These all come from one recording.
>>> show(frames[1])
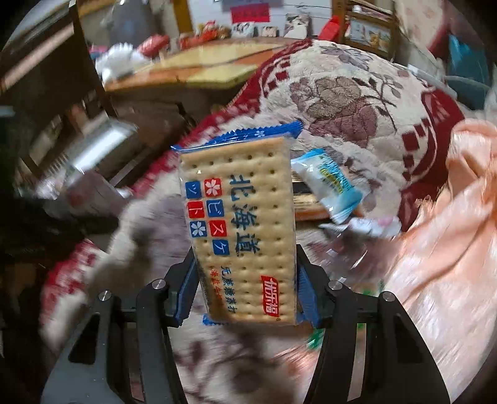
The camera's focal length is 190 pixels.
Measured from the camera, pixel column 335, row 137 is 28.6 centimetres away.
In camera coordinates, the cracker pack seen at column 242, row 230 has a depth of 9.3 centimetres.
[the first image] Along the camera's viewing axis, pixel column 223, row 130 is 29.9 centimetres out.
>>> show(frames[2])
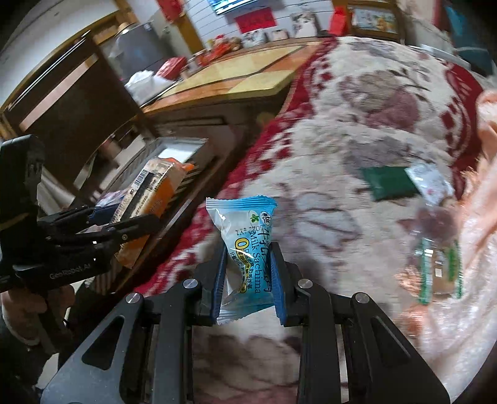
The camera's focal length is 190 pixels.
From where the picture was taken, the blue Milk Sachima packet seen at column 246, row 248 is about 11.2 centimetres away.
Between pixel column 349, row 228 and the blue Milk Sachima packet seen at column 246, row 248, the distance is 13.2 centimetres.
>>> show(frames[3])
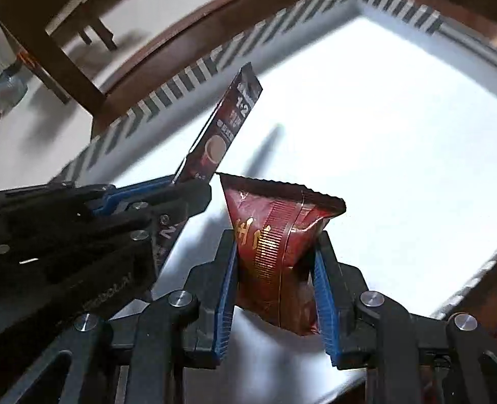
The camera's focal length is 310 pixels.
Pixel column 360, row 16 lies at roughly 23.3 centimetres from the camera.
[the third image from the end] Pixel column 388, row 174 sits 24.9 centimetres from the camera.
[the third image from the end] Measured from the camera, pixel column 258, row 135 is 9.3 centimetres away.
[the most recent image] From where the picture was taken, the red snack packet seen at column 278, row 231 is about 10.6 centimetres away.
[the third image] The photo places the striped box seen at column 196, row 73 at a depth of 22.3 centimetres.
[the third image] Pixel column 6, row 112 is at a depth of 154.6 centimetres.
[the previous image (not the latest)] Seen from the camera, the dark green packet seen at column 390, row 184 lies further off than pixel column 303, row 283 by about 10.9 centimetres.
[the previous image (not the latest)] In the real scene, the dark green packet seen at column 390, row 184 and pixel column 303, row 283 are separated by 19.8 centimetres, point to point.
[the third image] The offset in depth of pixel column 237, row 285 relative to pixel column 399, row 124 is -6.4 centimetres.
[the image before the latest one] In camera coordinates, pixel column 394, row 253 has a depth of 15.0 centimetres.
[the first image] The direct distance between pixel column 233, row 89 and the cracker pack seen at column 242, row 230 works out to 47.3 centimetres.
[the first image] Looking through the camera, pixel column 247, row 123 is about 30.0 centimetres away.
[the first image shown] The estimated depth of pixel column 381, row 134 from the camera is 24.0 centimetres.
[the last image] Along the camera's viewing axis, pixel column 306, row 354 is 14.3 centimetres out.
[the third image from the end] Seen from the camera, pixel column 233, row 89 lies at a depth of 44.5 centimetres.
